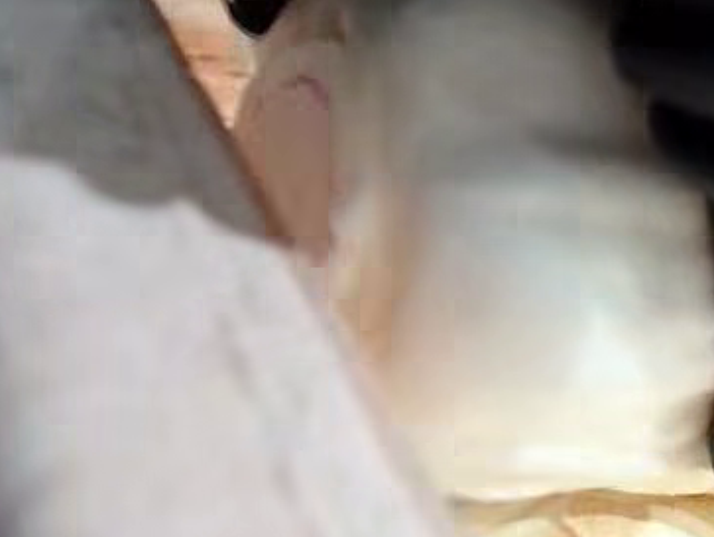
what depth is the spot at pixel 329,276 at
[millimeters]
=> Roughly 84 millimeters from the viewpoint.
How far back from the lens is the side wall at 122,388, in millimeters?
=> Approximately 64 millimeters.
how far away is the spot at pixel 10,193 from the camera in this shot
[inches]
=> About 3.1 inches from the camera.
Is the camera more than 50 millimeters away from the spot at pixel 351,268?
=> Yes
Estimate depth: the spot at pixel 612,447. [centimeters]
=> Maybe 7.6 centimeters.
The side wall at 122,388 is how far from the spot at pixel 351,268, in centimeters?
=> My estimate is 3.1 centimeters.
